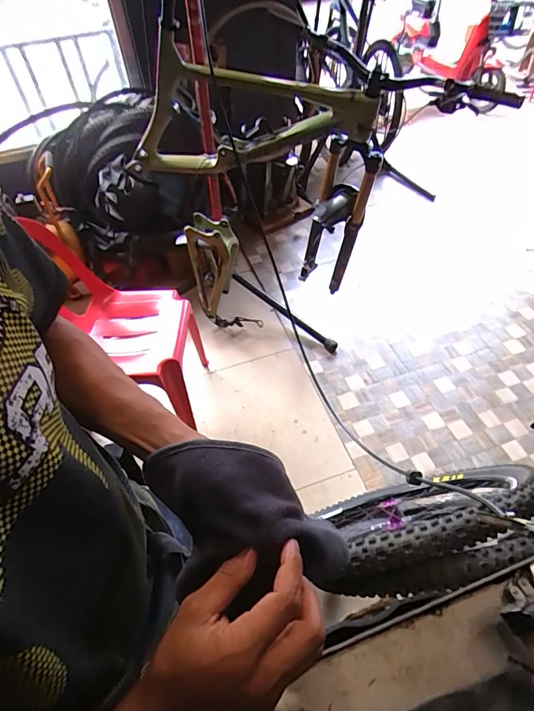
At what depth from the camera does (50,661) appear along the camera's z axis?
24.8cm

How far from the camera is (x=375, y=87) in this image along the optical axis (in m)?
1.131

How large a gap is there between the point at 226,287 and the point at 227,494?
64.91 inches

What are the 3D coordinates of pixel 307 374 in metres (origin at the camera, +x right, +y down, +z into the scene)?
(0.172, 0.079, 1.737)

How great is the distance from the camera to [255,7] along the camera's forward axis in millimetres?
1827

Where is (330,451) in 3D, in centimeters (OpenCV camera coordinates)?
(23.4, 35.4, 151.0)

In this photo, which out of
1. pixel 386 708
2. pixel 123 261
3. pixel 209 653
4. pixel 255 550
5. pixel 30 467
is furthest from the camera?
pixel 123 261

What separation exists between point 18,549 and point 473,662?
0.472 metres

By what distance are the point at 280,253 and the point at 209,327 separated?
62.7 centimetres

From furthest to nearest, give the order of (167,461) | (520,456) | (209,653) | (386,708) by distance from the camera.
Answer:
(520,456)
(386,708)
(167,461)
(209,653)

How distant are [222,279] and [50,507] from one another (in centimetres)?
149.0

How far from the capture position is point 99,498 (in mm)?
318

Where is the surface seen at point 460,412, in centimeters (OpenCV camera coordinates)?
(74.8, 22.0, 157.9)

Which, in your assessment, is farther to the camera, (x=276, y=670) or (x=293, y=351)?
(x=293, y=351)

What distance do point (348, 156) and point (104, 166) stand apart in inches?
60.12

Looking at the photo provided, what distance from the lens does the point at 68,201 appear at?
1.822 metres

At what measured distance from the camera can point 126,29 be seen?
1682mm

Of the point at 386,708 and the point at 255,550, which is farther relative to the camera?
the point at 386,708

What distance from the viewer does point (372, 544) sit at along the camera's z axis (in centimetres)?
73.8

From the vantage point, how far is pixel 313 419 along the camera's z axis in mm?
1573

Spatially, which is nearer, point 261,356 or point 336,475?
point 336,475

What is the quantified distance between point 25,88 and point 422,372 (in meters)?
2.312

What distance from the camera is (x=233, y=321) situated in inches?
73.35
